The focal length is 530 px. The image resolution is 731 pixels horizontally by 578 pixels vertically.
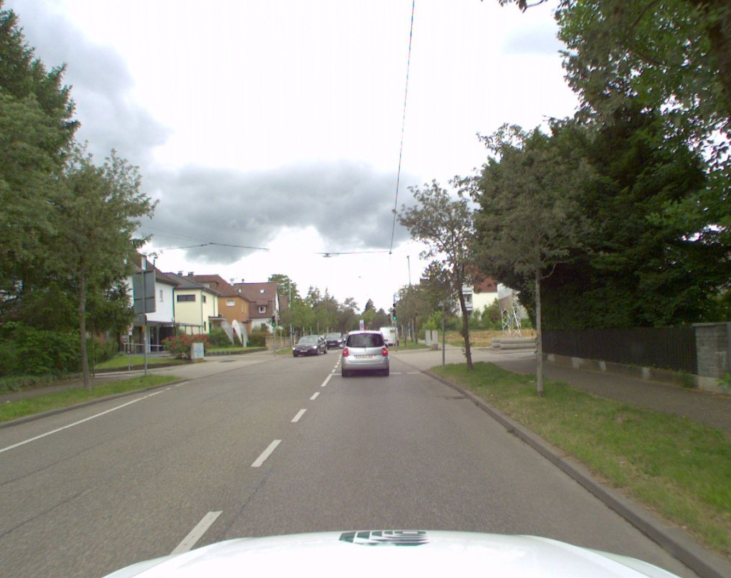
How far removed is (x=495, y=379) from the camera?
41.1 feet

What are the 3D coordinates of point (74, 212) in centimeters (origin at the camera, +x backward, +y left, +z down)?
(-1492, 796, -203)

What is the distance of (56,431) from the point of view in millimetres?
9122

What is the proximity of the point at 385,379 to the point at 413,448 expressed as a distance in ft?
31.3

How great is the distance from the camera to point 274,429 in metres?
8.25

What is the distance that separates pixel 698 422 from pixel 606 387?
174 inches

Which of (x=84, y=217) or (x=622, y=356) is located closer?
(x=622, y=356)

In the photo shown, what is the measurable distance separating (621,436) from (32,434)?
9233 millimetres

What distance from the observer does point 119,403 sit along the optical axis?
13.0 meters

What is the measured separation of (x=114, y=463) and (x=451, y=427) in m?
4.74

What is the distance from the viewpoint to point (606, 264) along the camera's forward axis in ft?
39.1

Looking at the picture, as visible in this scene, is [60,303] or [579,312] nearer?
[579,312]

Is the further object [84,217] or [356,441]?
[84,217]

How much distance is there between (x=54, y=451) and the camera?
23.7ft

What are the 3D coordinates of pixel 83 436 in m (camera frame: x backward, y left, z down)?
(-8.44, 4.50, 2.34)

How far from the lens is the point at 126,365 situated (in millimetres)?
31995

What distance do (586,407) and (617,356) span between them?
19.4 feet

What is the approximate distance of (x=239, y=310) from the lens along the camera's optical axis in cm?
7164

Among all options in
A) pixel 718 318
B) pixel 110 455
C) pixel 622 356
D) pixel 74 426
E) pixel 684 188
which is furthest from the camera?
pixel 622 356

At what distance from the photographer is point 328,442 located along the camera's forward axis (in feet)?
23.4

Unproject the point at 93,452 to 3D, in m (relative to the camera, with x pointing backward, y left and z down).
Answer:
(-7.01, 3.61, 2.16)

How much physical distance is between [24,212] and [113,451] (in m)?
5.86

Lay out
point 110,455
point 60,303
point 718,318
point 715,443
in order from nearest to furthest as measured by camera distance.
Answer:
1. point 715,443
2. point 110,455
3. point 718,318
4. point 60,303
